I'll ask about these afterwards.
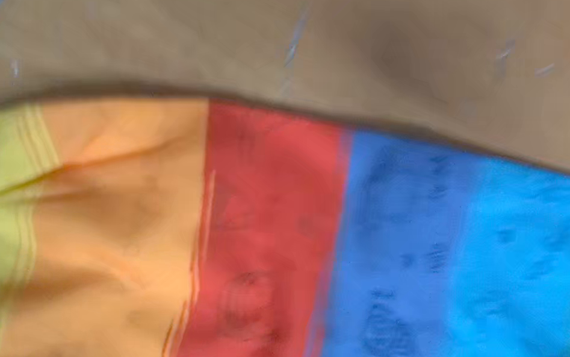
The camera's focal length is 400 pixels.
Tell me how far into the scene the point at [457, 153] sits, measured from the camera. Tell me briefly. Depth: 0.158 m.
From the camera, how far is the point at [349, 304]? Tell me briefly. The camera is 0.166 m from the point at [349, 304].
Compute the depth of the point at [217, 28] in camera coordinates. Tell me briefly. Depth: 0.171 m.
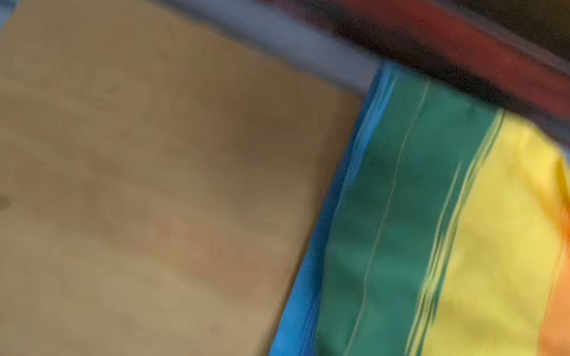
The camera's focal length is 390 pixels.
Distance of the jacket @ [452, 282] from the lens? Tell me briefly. Roughly 0.167 m from the viewpoint.
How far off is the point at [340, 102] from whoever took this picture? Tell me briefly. Somewhere near 0.198 m.
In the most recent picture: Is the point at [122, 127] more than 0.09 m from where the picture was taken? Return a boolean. true
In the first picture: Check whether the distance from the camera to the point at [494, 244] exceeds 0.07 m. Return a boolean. true
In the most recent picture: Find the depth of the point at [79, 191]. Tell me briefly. Roughly 0.180 m.
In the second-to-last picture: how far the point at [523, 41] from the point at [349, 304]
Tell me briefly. 0.127 m or so.
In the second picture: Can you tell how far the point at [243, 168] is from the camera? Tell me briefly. 0.187 m or so.
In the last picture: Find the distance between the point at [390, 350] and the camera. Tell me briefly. The point at [390, 350] sits about 0.161 m away.
